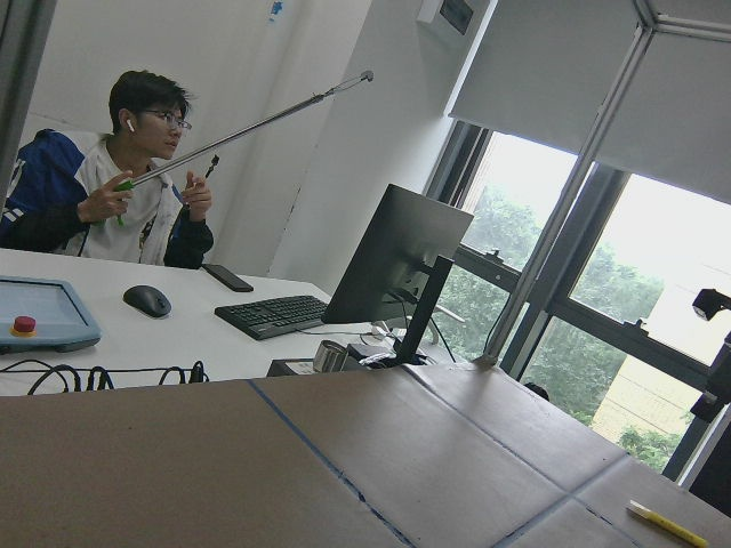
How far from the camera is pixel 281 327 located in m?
1.299

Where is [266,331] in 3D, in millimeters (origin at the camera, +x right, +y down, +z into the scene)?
(-233, 128, 1245)

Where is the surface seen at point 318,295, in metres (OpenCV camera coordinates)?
(-0.158, 0.060, 1.744)

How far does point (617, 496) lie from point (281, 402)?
0.635 m

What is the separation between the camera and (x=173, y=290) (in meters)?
1.291

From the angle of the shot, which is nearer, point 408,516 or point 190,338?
point 408,516

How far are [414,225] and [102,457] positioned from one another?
0.791 meters

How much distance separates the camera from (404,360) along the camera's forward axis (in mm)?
1277

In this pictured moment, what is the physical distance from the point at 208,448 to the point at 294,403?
0.196m

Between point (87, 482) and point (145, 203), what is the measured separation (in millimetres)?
1244

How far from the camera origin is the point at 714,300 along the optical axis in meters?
0.906

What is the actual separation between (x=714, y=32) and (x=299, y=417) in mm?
1327

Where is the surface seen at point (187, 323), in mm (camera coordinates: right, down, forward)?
(-386, 101, 1152)

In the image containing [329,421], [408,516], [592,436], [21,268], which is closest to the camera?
[408,516]

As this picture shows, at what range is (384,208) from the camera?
1039 mm

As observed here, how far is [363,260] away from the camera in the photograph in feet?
3.534

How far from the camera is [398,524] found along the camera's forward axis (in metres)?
0.629

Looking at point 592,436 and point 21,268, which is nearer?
point 21,268

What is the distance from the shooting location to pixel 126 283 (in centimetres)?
121.6

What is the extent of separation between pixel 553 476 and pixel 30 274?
107.3 cm

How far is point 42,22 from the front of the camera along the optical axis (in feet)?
1.428

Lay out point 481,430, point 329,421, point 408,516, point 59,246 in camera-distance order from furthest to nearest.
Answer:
1. point 59,246
2. point 481,430
3. point 329,421
4. point 408,516

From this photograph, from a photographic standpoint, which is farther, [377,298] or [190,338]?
[377,298]
